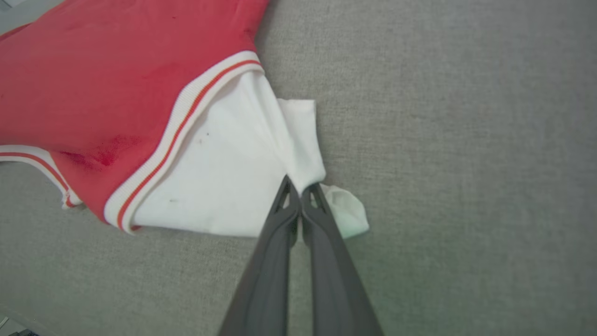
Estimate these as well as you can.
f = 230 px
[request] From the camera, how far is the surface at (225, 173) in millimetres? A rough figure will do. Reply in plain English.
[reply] That's 130 mm.
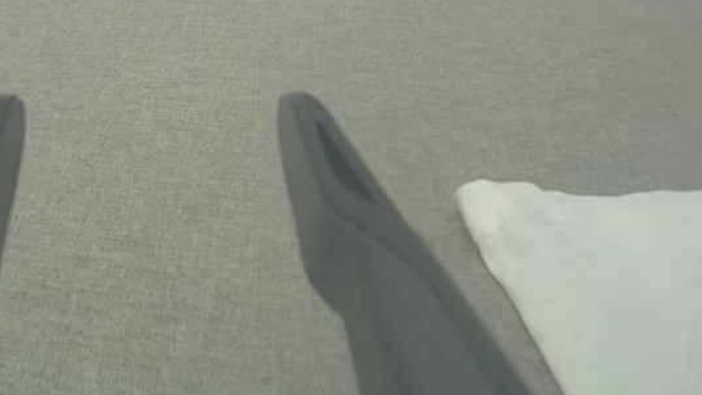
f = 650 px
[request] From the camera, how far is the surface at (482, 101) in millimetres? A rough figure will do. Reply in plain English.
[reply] That's 312 mm.
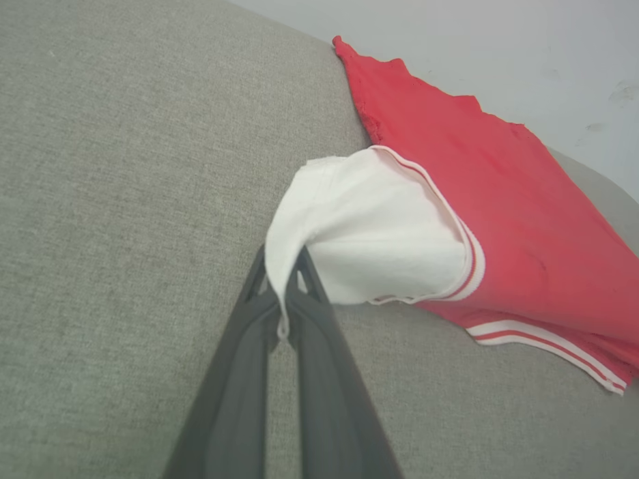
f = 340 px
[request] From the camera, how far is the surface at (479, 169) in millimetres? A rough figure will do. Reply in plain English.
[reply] That's 348 mm.
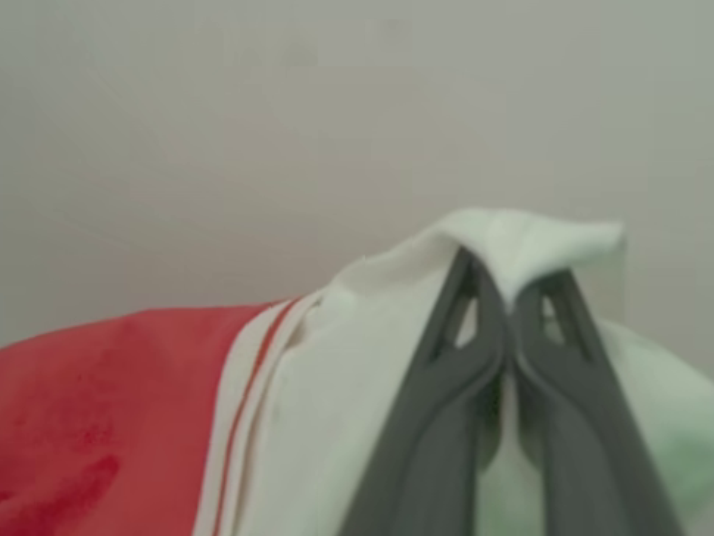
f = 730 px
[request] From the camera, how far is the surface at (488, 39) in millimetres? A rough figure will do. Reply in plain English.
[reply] That's 281 mm.
